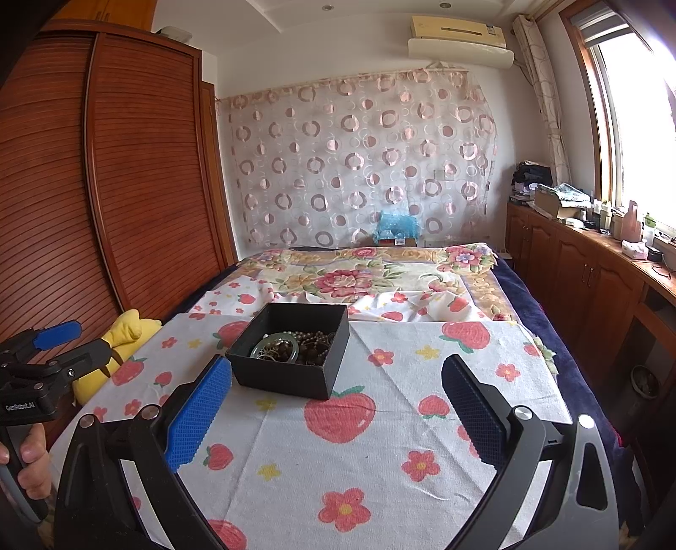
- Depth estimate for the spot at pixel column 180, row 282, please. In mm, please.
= 1085
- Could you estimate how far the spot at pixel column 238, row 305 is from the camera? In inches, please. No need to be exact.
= 40
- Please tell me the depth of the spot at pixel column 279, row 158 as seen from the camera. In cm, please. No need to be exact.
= 199
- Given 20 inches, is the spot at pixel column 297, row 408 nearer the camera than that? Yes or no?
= yes
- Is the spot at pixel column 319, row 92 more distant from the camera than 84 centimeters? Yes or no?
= yes
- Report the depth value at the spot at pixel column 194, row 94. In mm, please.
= 968
